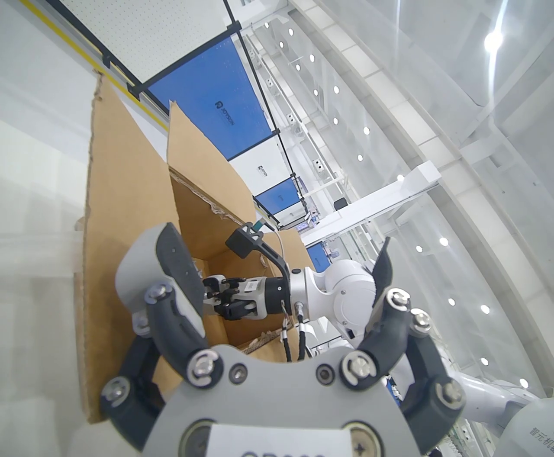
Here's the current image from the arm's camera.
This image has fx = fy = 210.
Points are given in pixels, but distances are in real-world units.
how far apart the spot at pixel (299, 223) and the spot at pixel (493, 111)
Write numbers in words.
four hundred eighty-three centimetres
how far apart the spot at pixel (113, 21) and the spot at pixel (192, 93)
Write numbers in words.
eighty-two centimetres
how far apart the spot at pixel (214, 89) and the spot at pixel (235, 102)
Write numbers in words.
twenty-six centimetres
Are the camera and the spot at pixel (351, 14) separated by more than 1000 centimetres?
no
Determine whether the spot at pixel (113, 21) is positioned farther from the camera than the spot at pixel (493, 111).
no
